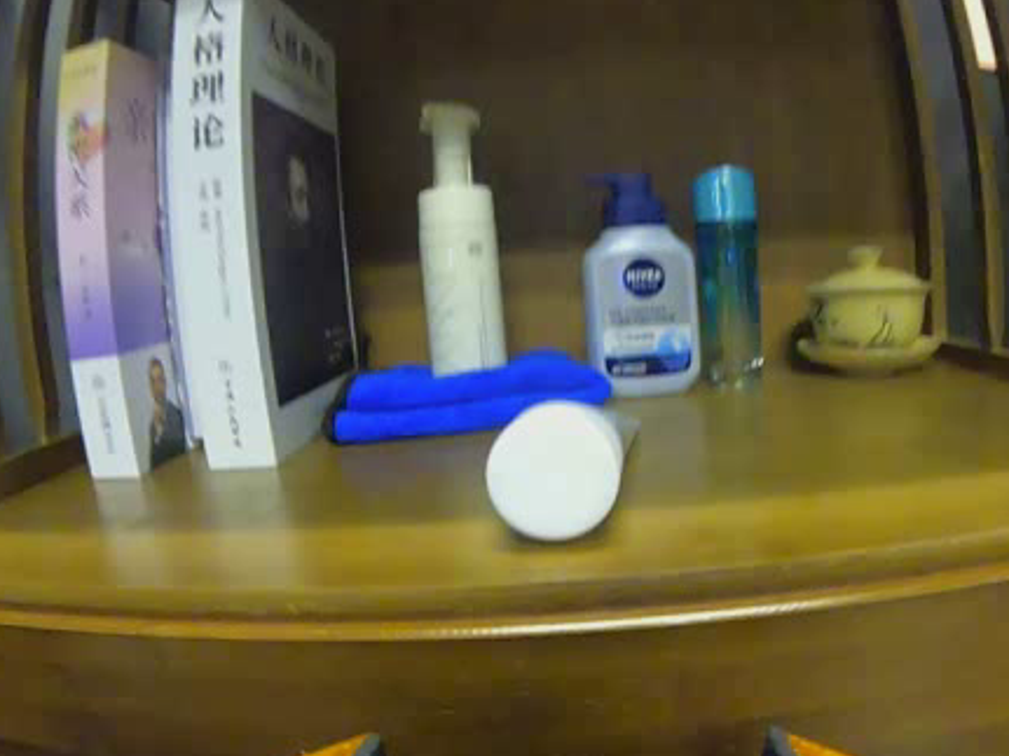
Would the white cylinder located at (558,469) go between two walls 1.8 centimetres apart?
No
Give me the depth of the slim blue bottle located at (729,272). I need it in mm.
415 millimetres
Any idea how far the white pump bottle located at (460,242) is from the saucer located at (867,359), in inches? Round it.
9 inches
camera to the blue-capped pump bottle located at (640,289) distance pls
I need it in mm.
398 millimetres
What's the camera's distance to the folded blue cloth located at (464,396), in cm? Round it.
36 centimetres
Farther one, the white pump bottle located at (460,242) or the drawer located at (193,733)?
The white pump bottle
